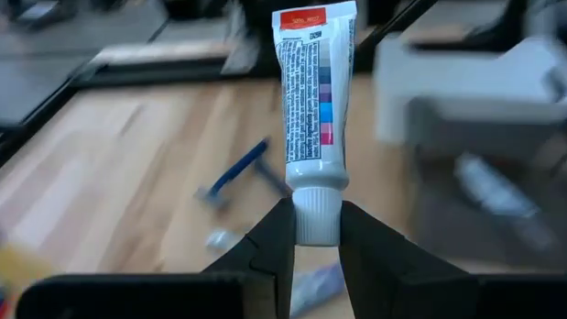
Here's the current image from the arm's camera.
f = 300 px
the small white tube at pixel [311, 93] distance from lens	10.8 centimetres
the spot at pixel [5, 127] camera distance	43.1 centimetres
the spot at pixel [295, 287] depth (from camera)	23.7 centimetres
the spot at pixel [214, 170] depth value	36.0 centimetres
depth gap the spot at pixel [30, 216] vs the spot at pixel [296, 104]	22.7 centimetres
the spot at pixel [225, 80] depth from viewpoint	50.1 centimetres
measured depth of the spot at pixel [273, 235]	7.6 centimetres
